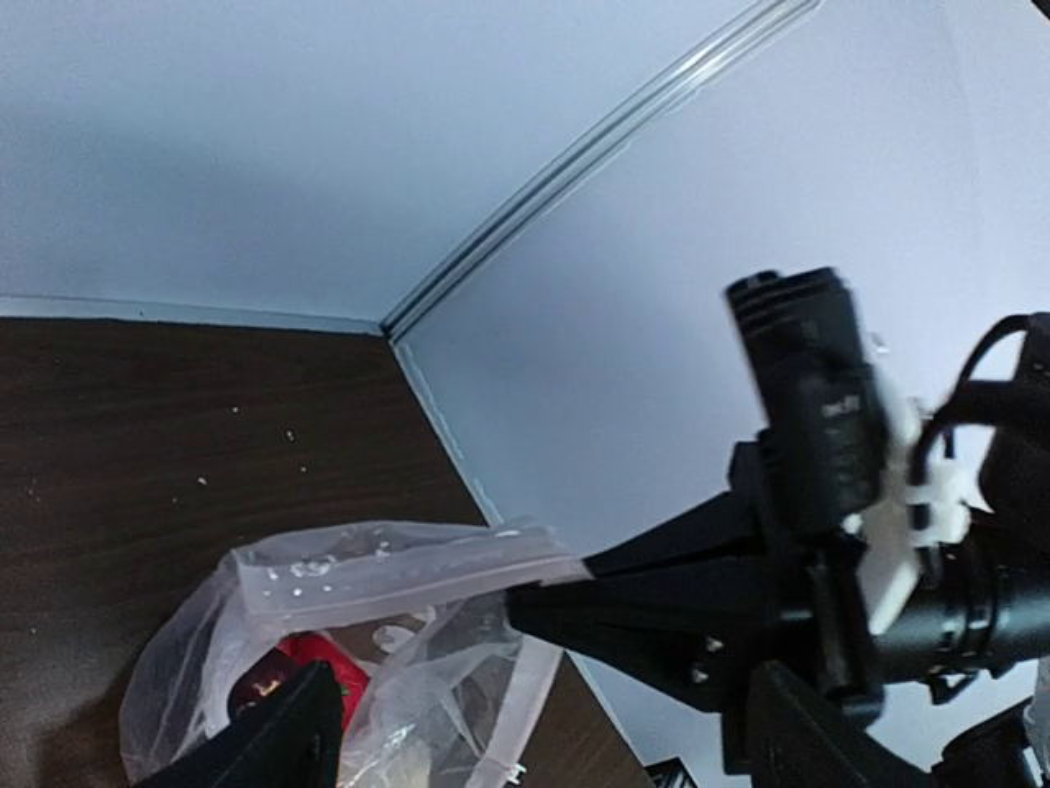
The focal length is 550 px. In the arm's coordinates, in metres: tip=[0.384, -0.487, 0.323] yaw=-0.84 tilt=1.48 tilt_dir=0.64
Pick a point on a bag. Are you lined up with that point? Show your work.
Bag: pixel (406, 595)
Spot straight below the gripper: below the picture
Offset right in the picture ≈ -0.009 m
Offset up in the picture ≈ 0.042 m
Picture right, in the arm's axes = (cos(yaw), sin(yaw)) = (cos(-0.84), sin(-0.84)) = (0.667, -0.745)
Picture up, in the arm's axes = (-sin(yaw), cos(yaw)) = (0.745, 0.667)
Move = offset right × picture right + offset up × picture up = -0.009 × (0.667, -0.745) + 0.042 × (0.745, 0.667) = (0.025, 0.035) m
Goal = tip + move = (0.384, -0.487) + (0.025, 0.035) = (0.409, -0.452) m
Distance to move = √(0.025² + 0.035²) = 0.043 m
Lined up (within 0.02 m)? 0.043 ≥ 0.02, so no
